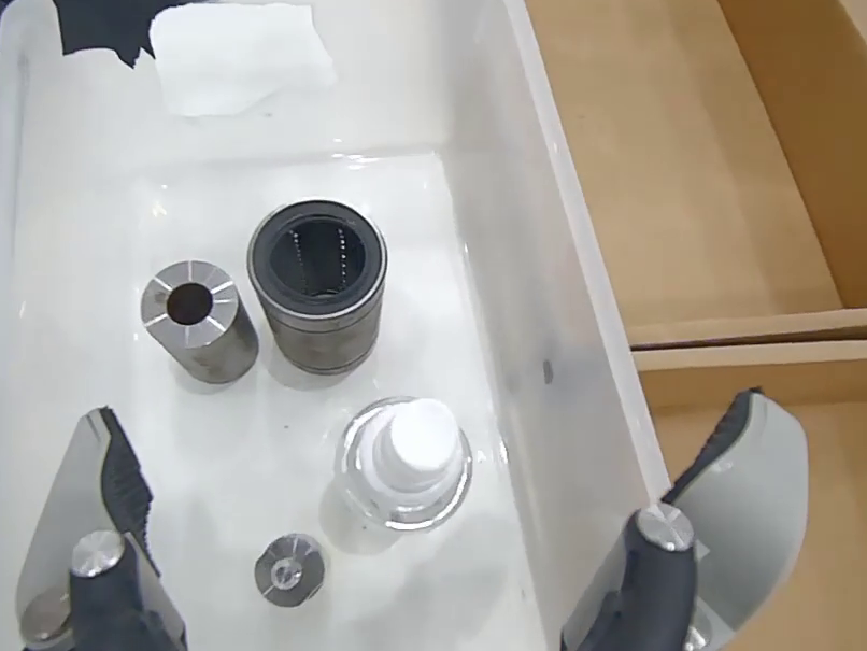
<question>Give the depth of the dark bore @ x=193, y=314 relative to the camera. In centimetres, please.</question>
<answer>21.1cm</answer>
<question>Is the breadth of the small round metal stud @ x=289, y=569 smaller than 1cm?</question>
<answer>no</answer>
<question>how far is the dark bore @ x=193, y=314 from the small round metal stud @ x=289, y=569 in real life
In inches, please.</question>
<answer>4.3in</answer>
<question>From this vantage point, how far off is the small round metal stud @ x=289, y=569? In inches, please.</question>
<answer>7.1in</answer>
